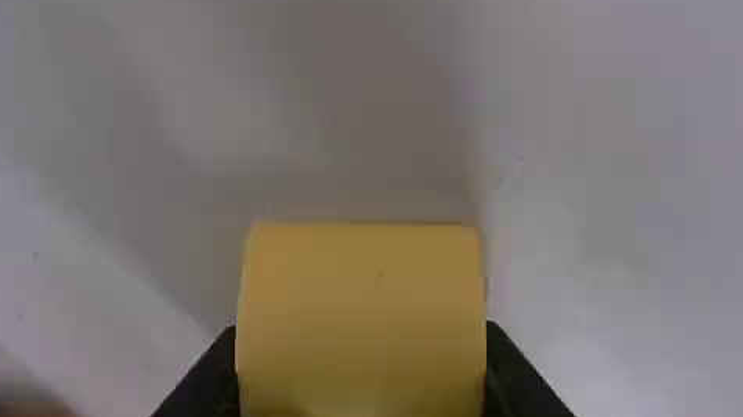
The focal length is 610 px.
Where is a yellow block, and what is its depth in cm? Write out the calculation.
Position in the image: (359, 360)
Edge pixels: (237, 362), (484, 362)
Size in pixels = 484 - 237 = 247 px
Real size ≈ 3.1 cm
Distance = focal length × real size / size in pixels = 610 × 3.1 / 247 = 7.7 cm
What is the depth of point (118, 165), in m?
0.08
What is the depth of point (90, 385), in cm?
10.1
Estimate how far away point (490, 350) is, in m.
0.08
